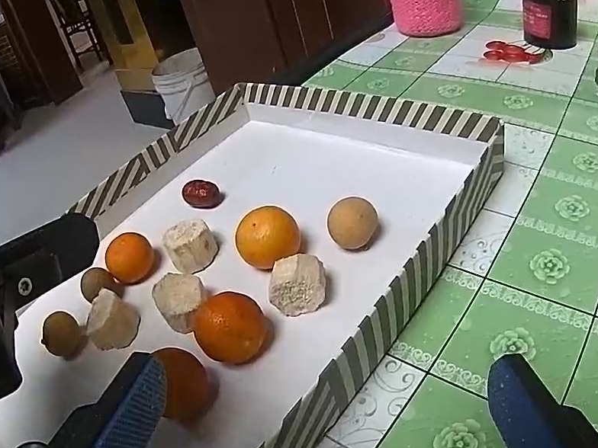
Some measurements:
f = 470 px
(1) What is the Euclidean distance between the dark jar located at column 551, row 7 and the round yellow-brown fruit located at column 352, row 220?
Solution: Best guess: 31.6 cm.
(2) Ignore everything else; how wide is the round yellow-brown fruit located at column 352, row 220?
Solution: roughly 2.6 cm
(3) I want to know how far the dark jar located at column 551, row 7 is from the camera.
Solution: I'd say 37.1 cm.
